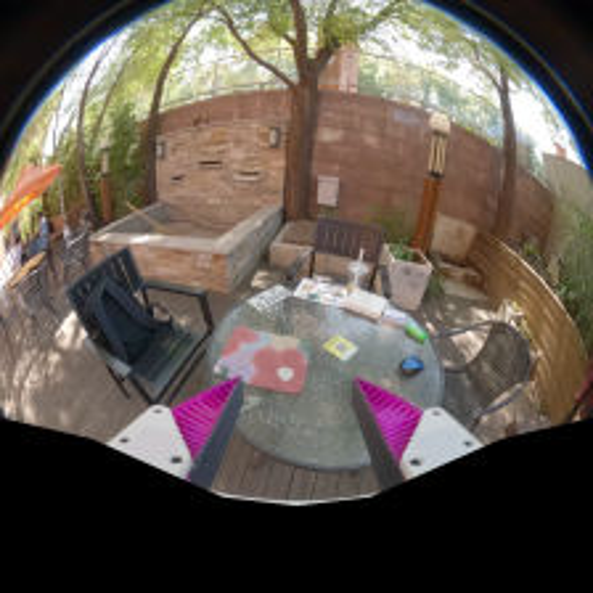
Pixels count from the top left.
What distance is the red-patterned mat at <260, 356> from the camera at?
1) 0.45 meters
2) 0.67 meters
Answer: 2
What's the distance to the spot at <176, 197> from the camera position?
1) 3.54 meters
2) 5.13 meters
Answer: 1
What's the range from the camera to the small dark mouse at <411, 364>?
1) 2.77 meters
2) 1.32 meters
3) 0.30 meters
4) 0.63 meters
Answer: 4
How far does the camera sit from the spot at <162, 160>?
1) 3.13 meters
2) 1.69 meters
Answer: 1
